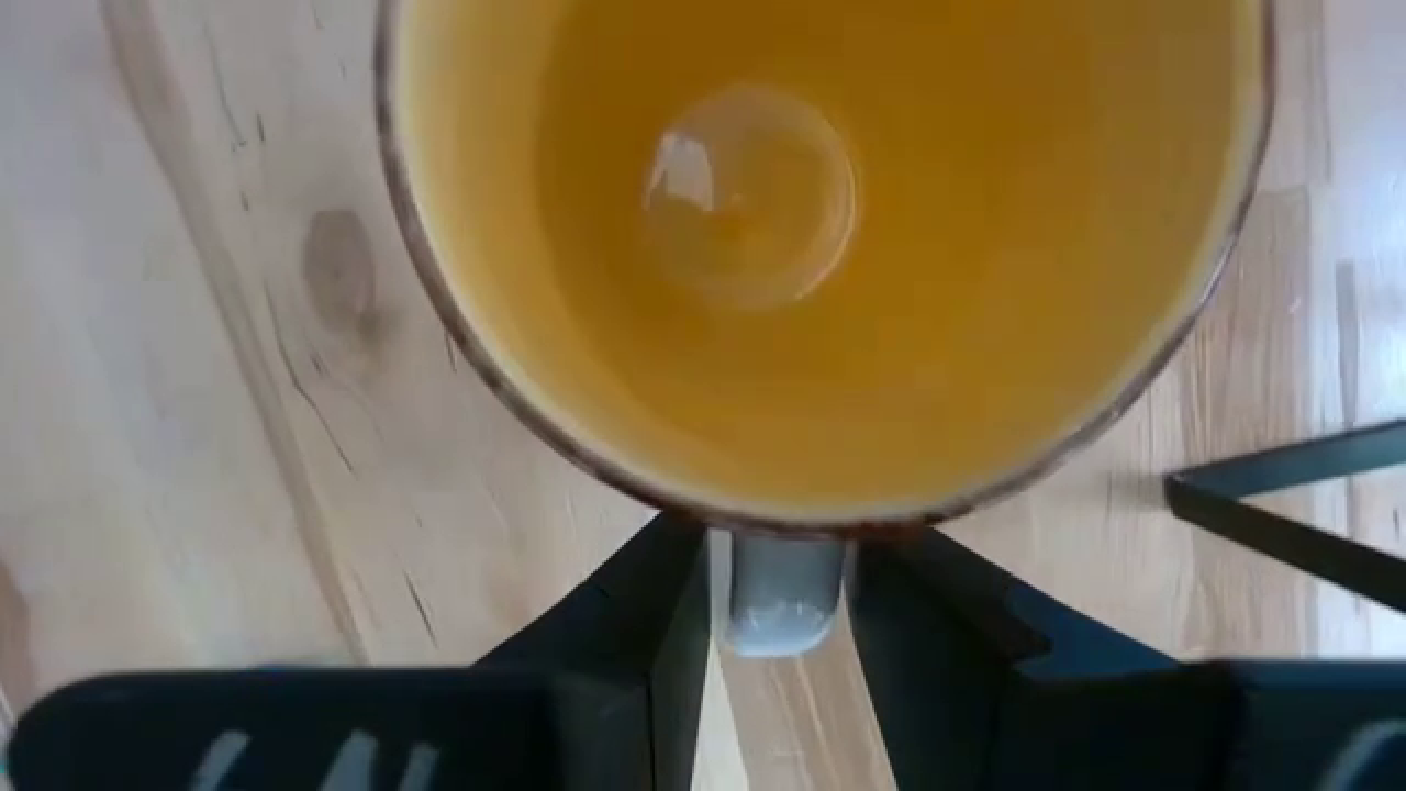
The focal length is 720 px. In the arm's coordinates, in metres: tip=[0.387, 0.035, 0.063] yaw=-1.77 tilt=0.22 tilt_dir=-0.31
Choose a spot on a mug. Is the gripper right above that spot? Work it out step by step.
Mug: pixel (822, 234)
Spot straight below the gripper: (783, 516)
Offset right in the picture ≈ 0.012 m
Offset up in the picture ≈ 0.046 m
Picture right, in the arm's axes = (cos(yaw), sin(yaw)) = (cos(-1.77), sin(-1.77)) = (-0.198, -0.980)
Picture up, in the arm's axes = (-sin(yaw), cos(yaw)) = (0.980, -0.198)
Move = offset right · picture right + offset up · picture up = 0.012 · (-0.198, -0.980) + 0.046 · (0.980, -0.198) = (0.043, -0.021) m
Target = tip + move = (0.387, 0.035) + (0.043, -0.021) = (0.430, 0.014) m
Distance to move = √(0.043² + (-0.021)²) = 0.048 m
Lined up (within 0.02 m)? 0.048 ≥ 0.02, so no
